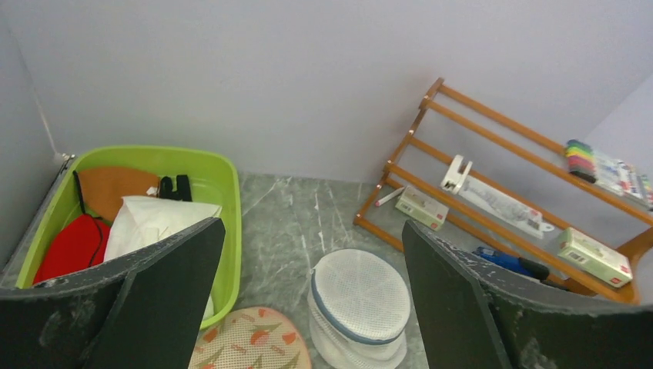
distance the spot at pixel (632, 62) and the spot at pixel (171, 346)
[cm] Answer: 95.2 cm
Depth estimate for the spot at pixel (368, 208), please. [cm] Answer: 78.1 cm
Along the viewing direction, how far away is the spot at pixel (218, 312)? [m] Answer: 0.499 m
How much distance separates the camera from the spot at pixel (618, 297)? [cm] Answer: 57.1 cm
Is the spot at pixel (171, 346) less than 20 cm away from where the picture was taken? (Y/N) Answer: Y
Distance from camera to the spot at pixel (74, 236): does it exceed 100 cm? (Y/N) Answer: N
